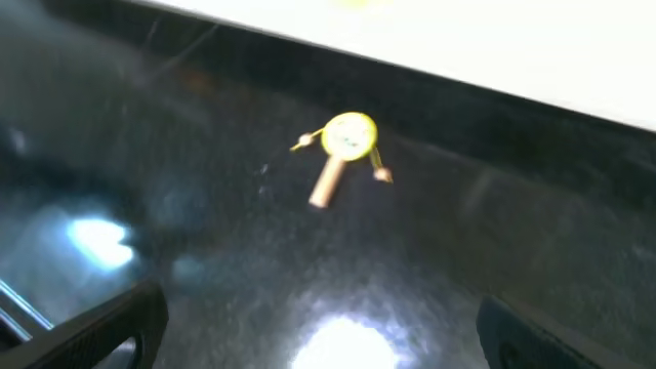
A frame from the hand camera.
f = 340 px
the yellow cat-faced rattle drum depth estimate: 35 cm
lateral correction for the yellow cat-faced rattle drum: right
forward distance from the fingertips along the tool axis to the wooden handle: 24 cm
